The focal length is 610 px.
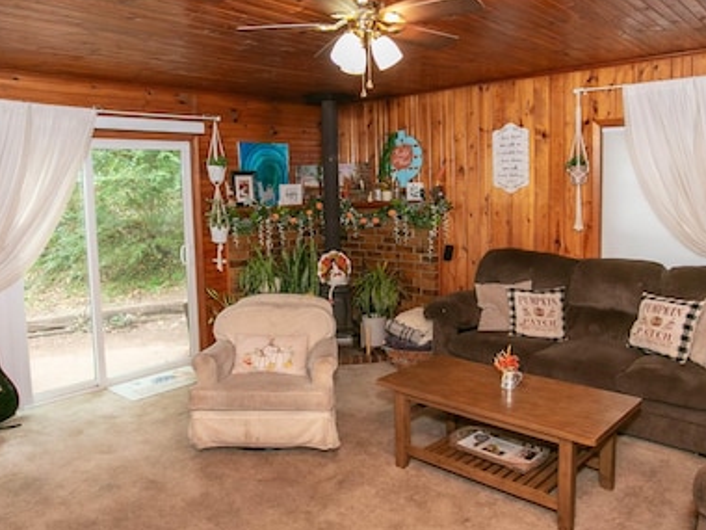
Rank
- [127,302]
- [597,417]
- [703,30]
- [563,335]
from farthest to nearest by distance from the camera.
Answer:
[127,302] → [563,335] → [703,30] → [597,417]

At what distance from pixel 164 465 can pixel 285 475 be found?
2.33 feet

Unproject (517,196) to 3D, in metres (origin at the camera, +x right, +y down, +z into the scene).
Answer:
(1.34, -0.56, 4.97)

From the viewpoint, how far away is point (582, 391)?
10.2 feet

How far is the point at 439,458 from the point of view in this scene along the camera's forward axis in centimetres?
318

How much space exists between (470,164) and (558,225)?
0.93m

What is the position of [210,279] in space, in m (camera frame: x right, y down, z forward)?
(-1.23, 0.13, 5.28)

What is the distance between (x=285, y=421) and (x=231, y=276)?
2231 millimetres

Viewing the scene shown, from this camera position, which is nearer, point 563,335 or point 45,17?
point 45,17

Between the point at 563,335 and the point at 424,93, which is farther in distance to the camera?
the point at 424,93

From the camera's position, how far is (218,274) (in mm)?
5328

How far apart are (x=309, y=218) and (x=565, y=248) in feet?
7.74

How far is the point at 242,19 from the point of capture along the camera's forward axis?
2965mm

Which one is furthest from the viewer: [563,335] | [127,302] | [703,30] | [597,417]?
[127,302]

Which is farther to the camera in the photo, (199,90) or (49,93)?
(199,90)

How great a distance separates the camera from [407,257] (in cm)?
563

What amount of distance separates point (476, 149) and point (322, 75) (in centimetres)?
153

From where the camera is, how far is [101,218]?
467cm

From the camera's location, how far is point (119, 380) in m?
4.88

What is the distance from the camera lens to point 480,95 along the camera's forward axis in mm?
5097

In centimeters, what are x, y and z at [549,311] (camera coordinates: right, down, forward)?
(135, 32, 422)

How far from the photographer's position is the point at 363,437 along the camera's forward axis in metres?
3.69

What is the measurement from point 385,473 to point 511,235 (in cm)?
251
